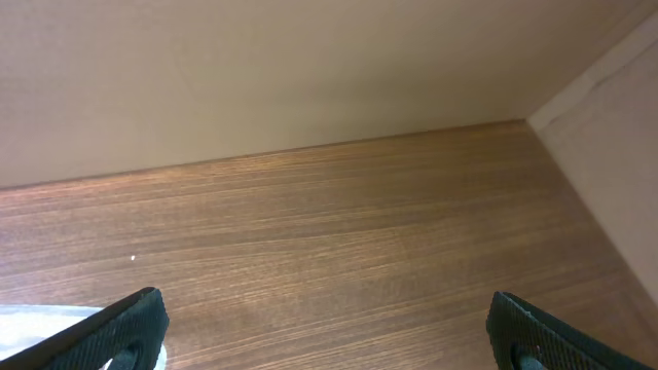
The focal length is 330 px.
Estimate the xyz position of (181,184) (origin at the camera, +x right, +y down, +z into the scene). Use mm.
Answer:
(-171, 1, 393)

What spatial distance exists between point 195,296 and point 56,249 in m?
0.148

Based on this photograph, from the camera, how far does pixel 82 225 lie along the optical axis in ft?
1.140

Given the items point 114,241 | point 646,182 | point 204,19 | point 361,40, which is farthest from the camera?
point 646,182

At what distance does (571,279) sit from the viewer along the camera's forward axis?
0.436 m

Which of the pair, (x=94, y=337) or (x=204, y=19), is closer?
(x=94, y=337)

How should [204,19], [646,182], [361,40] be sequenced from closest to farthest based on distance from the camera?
[204,19] < [361,40] < [646,182]

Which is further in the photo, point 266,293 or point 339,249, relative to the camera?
point 339,249

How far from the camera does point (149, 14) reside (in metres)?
0.236

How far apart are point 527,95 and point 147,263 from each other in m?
0.565

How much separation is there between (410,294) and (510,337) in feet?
1.034

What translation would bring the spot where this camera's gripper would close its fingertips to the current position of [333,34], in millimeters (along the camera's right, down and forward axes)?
(7, -169, 205)

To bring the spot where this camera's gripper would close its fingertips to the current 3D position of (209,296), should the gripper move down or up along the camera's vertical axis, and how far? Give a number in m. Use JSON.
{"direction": "down", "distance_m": 0.080}

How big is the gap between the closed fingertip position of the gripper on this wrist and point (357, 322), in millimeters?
285

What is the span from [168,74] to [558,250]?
521mm

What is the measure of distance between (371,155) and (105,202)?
331mm

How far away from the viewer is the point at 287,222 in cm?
39.6

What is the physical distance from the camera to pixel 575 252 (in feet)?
1.505

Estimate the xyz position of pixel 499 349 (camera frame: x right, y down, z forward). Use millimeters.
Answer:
(47, 45, 89)

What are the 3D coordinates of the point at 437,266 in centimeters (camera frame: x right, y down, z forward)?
(13.6, 10.1, 40.6)

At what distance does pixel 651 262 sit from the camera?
0.448m

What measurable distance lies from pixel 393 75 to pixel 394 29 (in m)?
0.066

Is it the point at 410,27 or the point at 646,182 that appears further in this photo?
the point at 646,182

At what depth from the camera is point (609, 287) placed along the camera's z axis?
1.448 ft

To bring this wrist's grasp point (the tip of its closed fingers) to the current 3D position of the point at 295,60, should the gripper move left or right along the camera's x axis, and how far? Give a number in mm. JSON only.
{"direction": "left", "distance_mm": 28}

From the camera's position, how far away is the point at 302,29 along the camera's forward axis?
0.285m

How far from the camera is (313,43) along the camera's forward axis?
0.992ft
